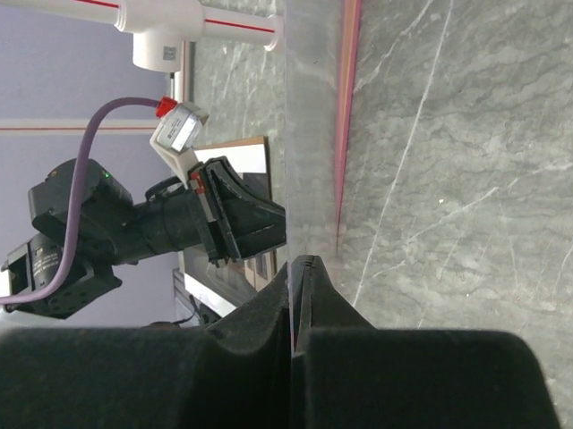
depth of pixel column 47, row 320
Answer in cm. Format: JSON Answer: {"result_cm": 39.6}
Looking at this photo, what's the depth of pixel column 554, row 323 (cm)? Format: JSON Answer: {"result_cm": 22.7}
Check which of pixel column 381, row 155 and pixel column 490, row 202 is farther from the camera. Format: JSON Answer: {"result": "pixel column 381, row 155"}
